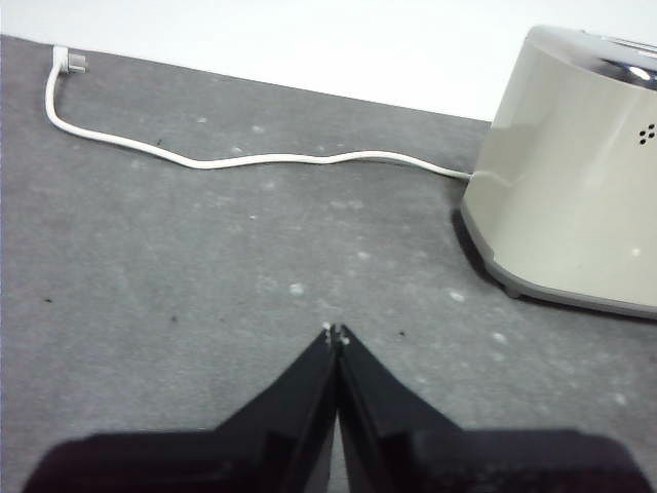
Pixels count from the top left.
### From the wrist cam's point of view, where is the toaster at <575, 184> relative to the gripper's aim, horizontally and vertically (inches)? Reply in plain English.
The lateral and vertical move bringing the gripper in line with the toaster at <575, 184> is 6.1 inches to the right and 0.1 inches up.

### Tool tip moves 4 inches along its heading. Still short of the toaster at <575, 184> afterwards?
Yes

